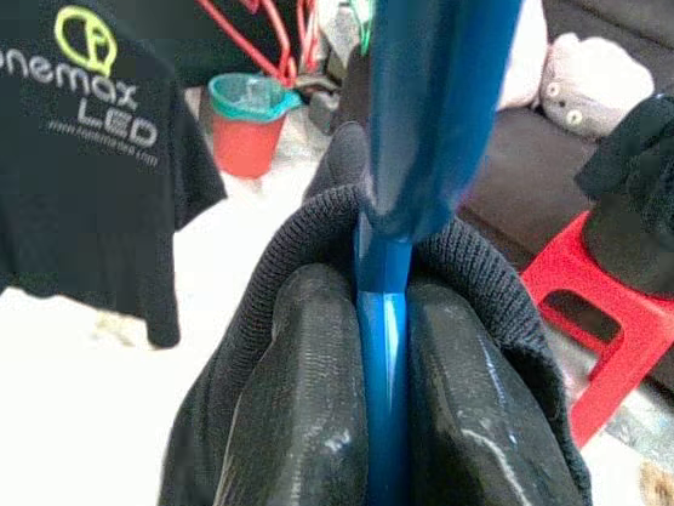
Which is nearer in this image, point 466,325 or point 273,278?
point 466,325

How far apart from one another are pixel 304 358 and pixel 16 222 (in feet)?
2.456

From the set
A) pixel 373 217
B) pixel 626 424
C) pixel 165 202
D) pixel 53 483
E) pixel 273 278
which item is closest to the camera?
pixel 373 217

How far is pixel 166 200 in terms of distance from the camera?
24.45 inches

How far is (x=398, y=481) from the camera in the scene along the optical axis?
0.067 m

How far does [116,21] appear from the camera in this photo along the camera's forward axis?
52.0 centimetres

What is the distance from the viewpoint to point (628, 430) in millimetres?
1217

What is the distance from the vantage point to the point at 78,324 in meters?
1.003

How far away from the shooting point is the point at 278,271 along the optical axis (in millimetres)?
100

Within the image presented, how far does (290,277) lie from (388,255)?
2.9 cm

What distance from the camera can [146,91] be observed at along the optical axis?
0.544 meters

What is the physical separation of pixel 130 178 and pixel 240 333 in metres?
0.558

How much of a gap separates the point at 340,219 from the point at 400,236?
32mm

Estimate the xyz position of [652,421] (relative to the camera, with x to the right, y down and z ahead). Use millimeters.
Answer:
(820, 438, 1261)

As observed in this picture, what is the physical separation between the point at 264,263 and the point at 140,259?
2.041 ft

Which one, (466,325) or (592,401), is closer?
(466,325)

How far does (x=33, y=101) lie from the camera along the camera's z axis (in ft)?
1.830

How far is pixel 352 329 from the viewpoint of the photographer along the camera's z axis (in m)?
0.073

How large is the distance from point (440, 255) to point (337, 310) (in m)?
0.023

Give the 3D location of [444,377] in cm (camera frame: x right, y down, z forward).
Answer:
(1.4, 1.6, 6.2)

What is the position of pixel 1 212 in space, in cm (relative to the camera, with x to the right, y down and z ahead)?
(-46.6, -5.6, 67.0)

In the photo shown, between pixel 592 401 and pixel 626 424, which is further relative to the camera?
pixel 626 424

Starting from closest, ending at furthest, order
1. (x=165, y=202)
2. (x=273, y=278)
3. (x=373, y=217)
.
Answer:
(x=373, y=217), (x=273, y=278), (x=165, y=202)
